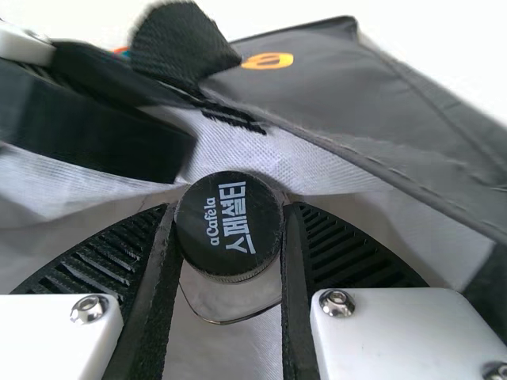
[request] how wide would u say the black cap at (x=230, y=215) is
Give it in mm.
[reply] About 36 mm.
